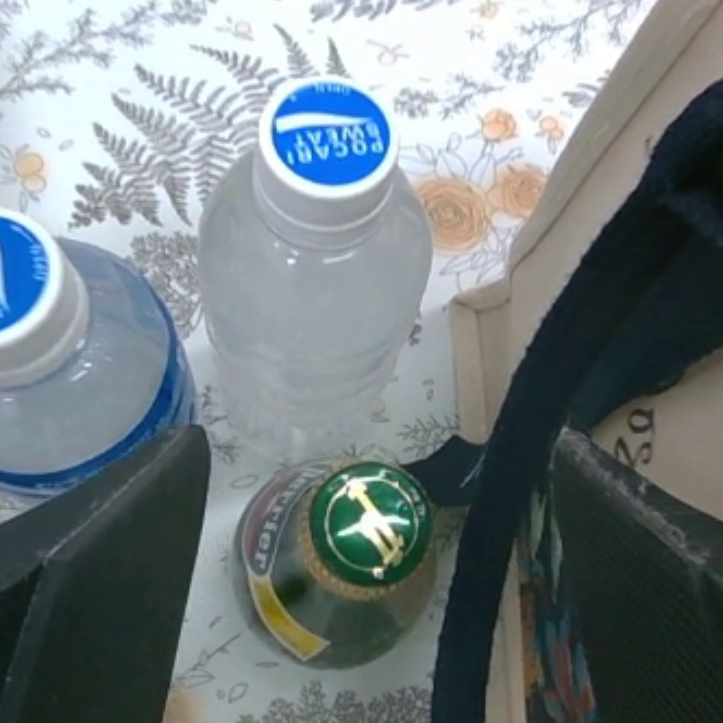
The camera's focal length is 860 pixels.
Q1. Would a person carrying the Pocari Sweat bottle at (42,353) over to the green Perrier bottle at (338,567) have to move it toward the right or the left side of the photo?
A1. right

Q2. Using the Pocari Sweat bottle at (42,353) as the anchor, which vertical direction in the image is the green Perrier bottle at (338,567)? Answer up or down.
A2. down

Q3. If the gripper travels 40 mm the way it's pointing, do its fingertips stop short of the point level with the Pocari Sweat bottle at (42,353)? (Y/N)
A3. N

